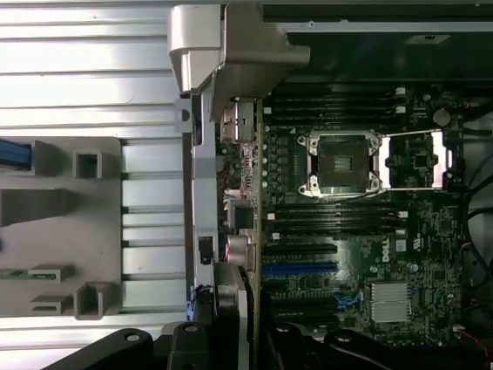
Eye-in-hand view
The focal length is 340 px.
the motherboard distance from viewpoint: 39cm
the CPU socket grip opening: 8cm
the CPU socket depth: 39cm
